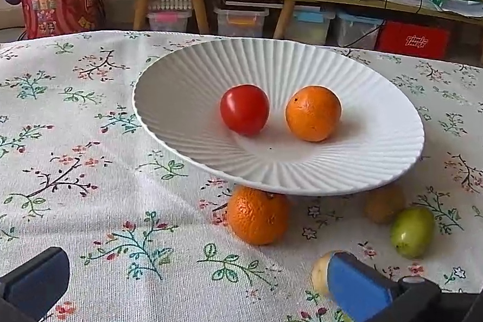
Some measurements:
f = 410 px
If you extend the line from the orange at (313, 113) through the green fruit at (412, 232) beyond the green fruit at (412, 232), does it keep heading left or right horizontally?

Right.

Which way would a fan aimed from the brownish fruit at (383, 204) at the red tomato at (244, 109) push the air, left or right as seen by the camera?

Left.

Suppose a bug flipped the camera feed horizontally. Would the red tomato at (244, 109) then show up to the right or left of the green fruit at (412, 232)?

Right.

